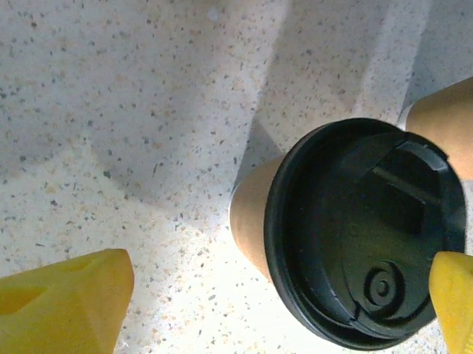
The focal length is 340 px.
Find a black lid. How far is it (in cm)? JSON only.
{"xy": [367, 202], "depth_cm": 11.8}
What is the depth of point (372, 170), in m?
0.121
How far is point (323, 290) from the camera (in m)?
0.110
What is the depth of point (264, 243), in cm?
12.2
